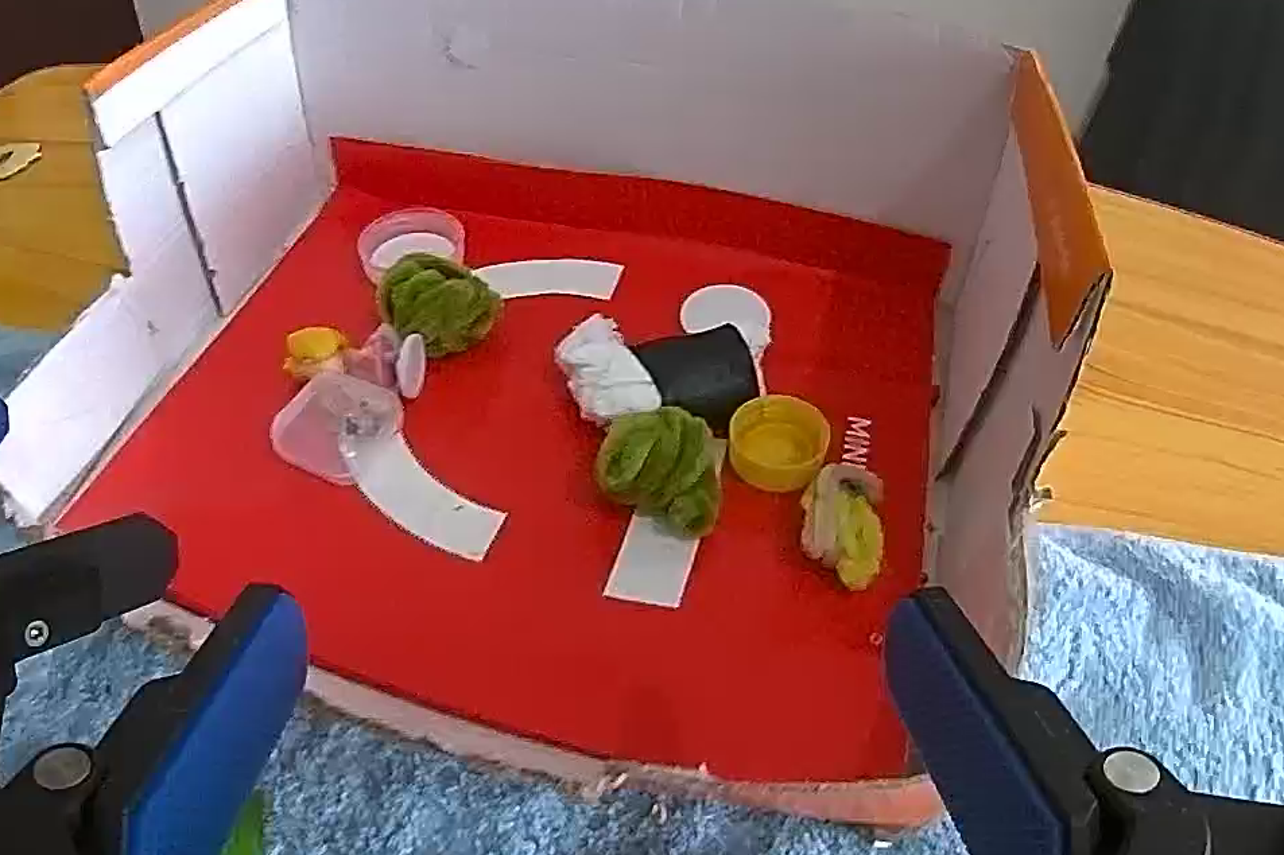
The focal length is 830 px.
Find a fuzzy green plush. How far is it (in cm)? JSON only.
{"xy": [435, 299], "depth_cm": 26.9}
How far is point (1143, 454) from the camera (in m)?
0.255
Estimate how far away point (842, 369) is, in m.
0.275
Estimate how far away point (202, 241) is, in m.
0.283
